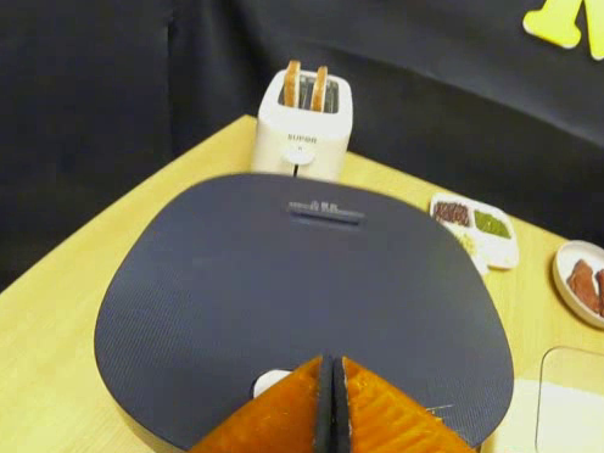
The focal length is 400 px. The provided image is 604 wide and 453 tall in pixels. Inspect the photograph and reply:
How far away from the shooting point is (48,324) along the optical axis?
0.32 m

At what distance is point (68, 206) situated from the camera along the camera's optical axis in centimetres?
74.4

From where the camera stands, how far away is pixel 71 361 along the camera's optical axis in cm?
29.5

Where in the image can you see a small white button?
(267, 382)

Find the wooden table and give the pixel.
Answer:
[20,373]

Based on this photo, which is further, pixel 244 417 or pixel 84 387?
pixel 84 387

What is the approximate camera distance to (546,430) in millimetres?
281

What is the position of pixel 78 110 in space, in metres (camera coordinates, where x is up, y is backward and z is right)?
(0.246, -0.638, -0.445)

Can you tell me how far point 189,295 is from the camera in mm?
210

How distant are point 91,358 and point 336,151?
365 mm

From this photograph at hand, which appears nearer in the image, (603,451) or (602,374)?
(603,451)

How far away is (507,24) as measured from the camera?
1.690 feet

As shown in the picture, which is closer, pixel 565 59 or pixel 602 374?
pixel 602 374

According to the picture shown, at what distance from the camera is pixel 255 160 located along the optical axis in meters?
0.47

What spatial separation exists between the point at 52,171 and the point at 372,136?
0.65 meters

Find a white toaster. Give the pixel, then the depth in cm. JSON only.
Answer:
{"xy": [302, 118], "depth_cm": 42.1}

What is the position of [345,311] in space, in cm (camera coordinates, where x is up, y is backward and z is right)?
(-5.6, -21.8, 2.4)

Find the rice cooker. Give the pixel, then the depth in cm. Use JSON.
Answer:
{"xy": [298, 298], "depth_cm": 22.1}

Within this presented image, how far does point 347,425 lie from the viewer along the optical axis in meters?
0.10

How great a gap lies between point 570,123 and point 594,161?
0.348 feet

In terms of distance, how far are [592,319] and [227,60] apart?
2.736 ft
